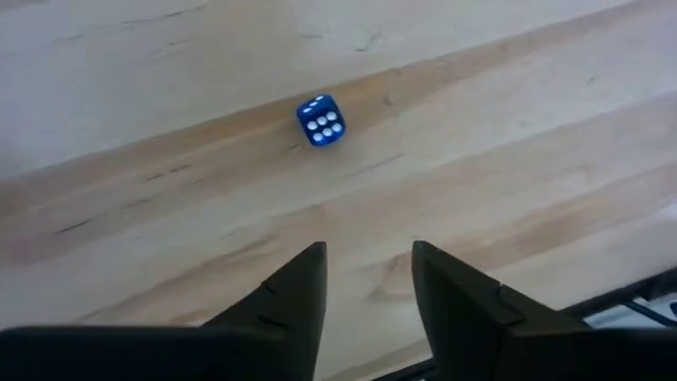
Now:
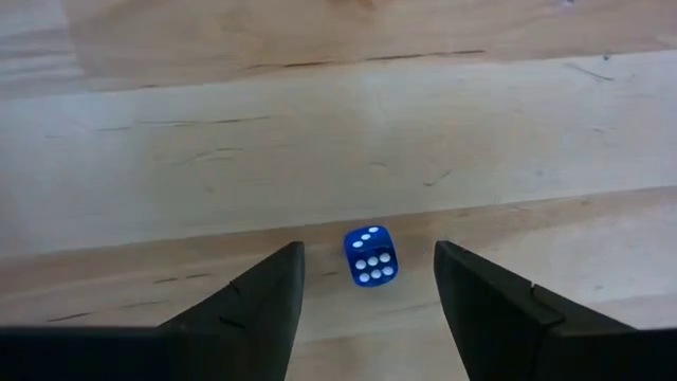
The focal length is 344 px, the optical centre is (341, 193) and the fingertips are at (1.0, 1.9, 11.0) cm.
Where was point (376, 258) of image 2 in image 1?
[324, 118]
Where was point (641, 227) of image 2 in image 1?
[552, 62]
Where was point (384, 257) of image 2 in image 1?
[331, 116]
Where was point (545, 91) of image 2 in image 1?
out of view
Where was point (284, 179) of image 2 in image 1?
[234, 63]
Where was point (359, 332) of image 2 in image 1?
[328, 198]
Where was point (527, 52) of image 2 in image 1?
out of view
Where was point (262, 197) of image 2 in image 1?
[220, 84]
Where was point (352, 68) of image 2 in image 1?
out of view
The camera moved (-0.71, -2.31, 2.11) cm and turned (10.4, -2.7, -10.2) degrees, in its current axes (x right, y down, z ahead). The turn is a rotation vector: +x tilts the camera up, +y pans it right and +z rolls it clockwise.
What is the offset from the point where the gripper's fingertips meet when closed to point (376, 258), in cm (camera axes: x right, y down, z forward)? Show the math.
Same point in image 1: (324, 118)
Lens distortion: small
Without the rotation = (324, 118) rotated by (-10.4, 2.7, 10.2) degrees = (348, 181)
Shift in y = 181 - 258 = -77 px
Pixels from centre = 181 - 193 = -12 px
Depth = (focal length * move down - pixels from centre * move ahead) / shift = (344 * (-2.31) - (-12) * 2.11) / (-77) = (-794.64 - (-25.32)) / (-77) = -769.32 / (-77) = 10.0 cm
Right of the camera = (x - centre x) * depth / focal length = (376 - 341) * 10.0 / 344 = 1.0 cm
Down from the camera = (y - centre y) * depth / focal length = (258 - 193) * 10.0 / 344 = 1.9 cm
Offset = (right, down, depth) - fingertips = (1.0, 1.9, 10.0) - (1.0, 1.9, 11.0) = (0.0, 0.0, -1.0) cm
Between the fingers? yes
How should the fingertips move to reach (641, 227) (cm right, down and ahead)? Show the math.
Same point in image 1: (552, 62)
Lens distortion: small
Without the rotation = (552, 62) rotated by (-10.4, 2.7, 10.2) degrees = (580, 166)
Shift in x = 580 - 641 = -61 px
Pixels from centre = 580 - 341 = 239 px
Depth = (focal length * move right - pixels from centre * move ahead) / shift = (344 * (-0.71) - 239 * 2.11) / (-61) = (-244.24 - 504.29) / (-61) = -748.53 / (-61) = 12.3 cm
Right of the camera ~ 10.9 cm
Down from the camera ~ 1.2 cm
Offset = (right, down, depth) - fingertips = (10.9, 1.2, 12.3) - (1.0, 1.9, 11.0) = (9.9, -0.7, 1.3) cm
Between the fingers? no
